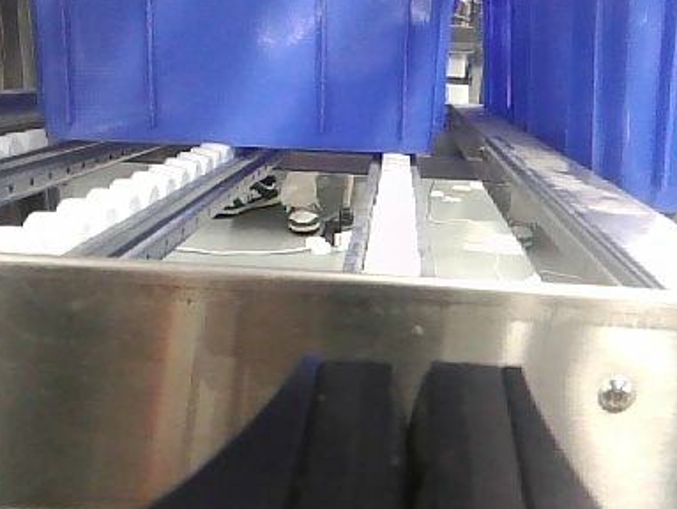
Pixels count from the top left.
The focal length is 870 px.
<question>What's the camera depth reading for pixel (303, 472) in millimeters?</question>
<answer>87 millimeters.</answer>
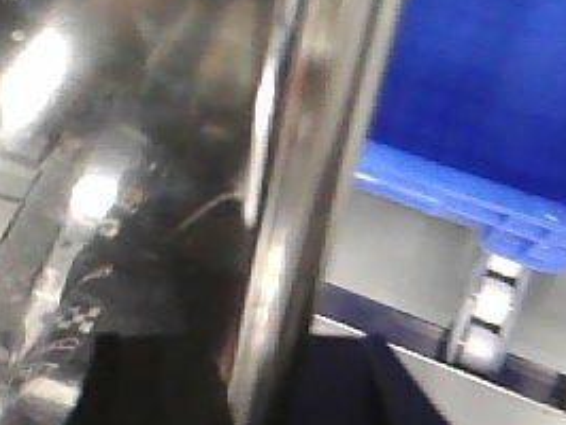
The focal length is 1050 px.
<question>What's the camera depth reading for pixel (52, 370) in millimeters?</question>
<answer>170 millimeters.</answer>
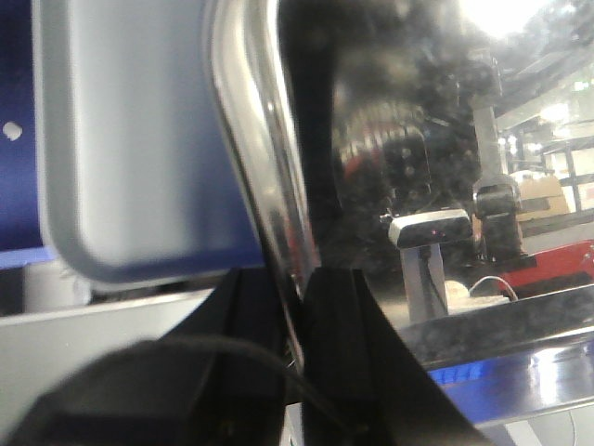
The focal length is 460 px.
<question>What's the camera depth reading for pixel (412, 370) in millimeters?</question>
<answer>76 millimeters.</answer>
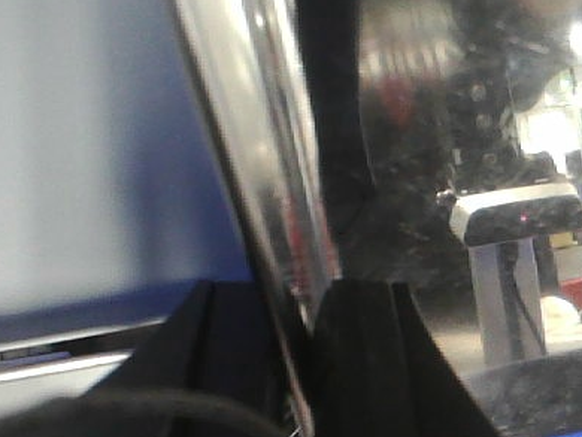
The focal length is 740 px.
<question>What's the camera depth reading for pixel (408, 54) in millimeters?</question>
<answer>162 millimeters.</answer>
